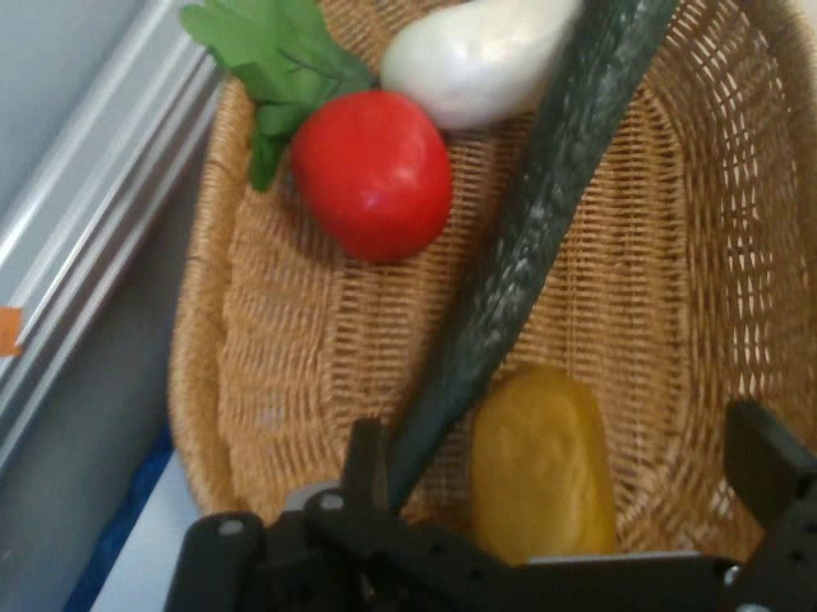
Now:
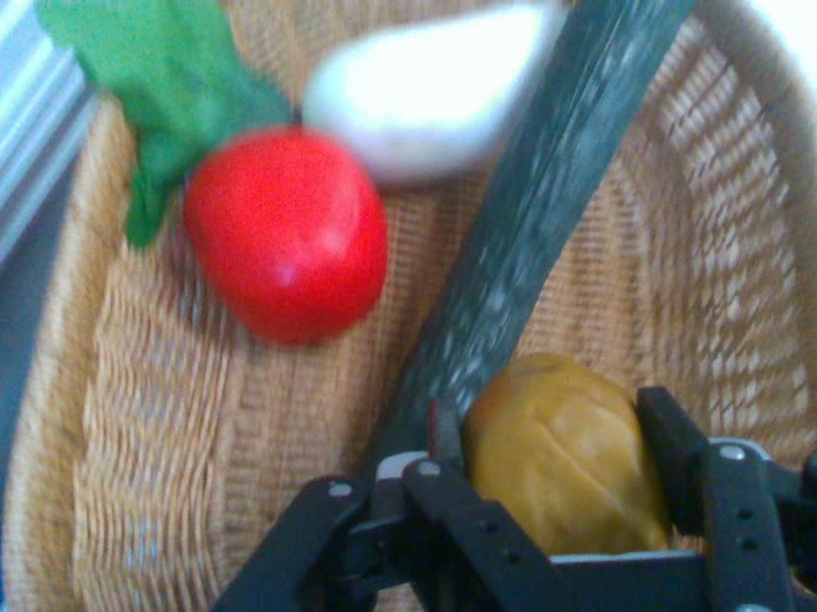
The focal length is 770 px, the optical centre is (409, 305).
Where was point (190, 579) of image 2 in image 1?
[307, 438]
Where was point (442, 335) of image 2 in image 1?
[494, 244]
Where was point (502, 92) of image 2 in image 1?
[541, 46]
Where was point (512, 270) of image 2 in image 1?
[550, 189]
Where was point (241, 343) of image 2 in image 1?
[340, 261]
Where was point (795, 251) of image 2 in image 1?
[797, 161]
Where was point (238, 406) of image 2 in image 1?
[339, 309]
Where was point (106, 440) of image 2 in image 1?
[240, 330]
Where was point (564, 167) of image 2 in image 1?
[590, 102]
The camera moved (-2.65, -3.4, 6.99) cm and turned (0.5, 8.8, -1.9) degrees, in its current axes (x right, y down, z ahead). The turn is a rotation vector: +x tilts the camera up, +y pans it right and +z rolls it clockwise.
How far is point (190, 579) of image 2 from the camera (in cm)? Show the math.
Same point in image 1: (307, 438)
Lens distortion: small
With the camera's turn undone = (307, 438) rotated by (-0.5, -8.8, 1.9) degrees = (178, 444)
Shift in y = 444 - 579 = -135 px
Pixels from centre = 444 - 305 = 139 px
Depth = (focal length × move down - pixels from centre × move ahead) / shift = (770 × (-3.4) - 139 × 6.99) / (-135) = (-2618 - 971.61) / (-135) = -3589.61 / (-135) = 26.6 cm
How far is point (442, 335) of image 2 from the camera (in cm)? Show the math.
Same point in image 1: (494, 244)
Lens distortion: small
With the camera's turn undone = (494, 244) rotated by (-0.5, -8.8, 1.9) degrees = (377, 252)
Shift in y = 252 - 335 = -83 px
Pixels from centre = 252 - 305 = -53 px
Depth = (focal length × move down - pixels from centre × move ahead) / shift = (770 × (-3.4) - (-53) × 6.99) / (-83) = (-2618 - (-370.47)) / (-83) = -2247.53 / (-83) = 27.1 cm
